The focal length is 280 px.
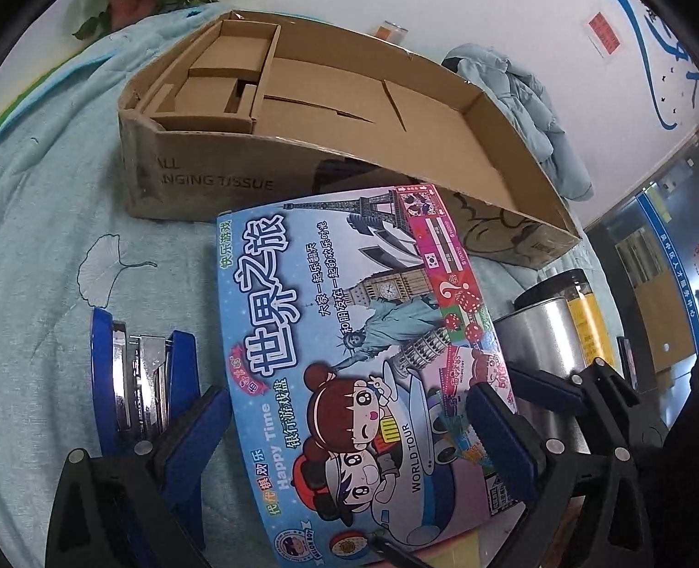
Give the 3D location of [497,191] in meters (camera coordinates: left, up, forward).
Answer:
(-0.207, 0.133, 0.343)

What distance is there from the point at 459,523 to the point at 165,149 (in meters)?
0.233

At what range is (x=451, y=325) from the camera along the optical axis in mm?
126

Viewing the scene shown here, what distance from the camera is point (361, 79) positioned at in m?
0.364

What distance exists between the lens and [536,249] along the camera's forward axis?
0.252 meters

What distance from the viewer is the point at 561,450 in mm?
57

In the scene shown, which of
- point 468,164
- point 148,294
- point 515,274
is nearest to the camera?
point 148,294

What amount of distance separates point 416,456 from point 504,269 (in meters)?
0.239

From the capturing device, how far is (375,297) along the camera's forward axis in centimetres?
12.9

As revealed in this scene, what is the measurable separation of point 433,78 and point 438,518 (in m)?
0.555

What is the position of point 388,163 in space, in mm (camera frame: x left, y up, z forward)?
(-39, 123, 269)

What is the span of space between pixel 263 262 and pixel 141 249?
3.52 inches

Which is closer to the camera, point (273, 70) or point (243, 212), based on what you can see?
point (243, 212)

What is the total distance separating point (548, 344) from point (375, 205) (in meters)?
0.137

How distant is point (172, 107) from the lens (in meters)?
0.150

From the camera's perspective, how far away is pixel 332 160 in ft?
0.466

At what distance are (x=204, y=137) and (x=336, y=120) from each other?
0.670ft

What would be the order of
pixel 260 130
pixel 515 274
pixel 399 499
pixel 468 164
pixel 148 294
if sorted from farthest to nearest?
pixel 468 164 > pixel 515 274 > pixel 260 130 > pixel 148 294 > pixel 399 499

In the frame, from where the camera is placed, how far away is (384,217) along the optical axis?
0.147m

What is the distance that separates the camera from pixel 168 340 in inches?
4.53

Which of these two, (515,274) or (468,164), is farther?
(468,164)

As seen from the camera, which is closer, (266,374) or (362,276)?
(266,374)

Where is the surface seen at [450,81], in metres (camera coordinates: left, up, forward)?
(-0.177, 0.359, 0.380)
